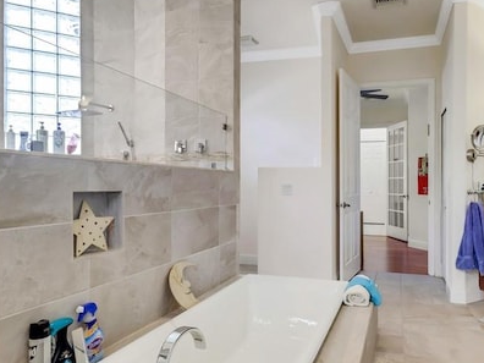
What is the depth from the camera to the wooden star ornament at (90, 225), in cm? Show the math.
Opposite edges: (83, 201), (83, 255)
Actual size across the view ≈ 21.3 cm
Size in the image = 255 - 201 = 54 px
Focal length ≈ 380 px
Depth = focal length × actual size / size in the image = 380 × 21.3 / 54 = 149.9 cm
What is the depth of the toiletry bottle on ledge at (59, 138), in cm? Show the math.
Opposite edges: (59, 122), (59, 153)
Actual size across the view ≈ 15.3 cm
Size in the image = 153 - 122 = 31 px
Depth = focal length × actual size / size in the image = 380 × 15.3 / 31 = 187.5 cm
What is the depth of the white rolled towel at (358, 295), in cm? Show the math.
Opposite edges: (343, 295), (370, 295)
Actual size across the view ≈ 15.7 cm
Size in the image = 370 - 343 = 27 px
Depth = focal length × actual size / size in the image = 380 × 15.7 / 27 = 221.0 cm
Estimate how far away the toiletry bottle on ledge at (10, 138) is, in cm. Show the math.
Opposite edges: (10, 125), (10, 149)
Actual size across the view ≈ 9.6 cm
Size in the image = 149 - 125 = 24 px
Depth = focal length × actual size / size in the image = 380 × 9.6 / 24 = 152.0 cm
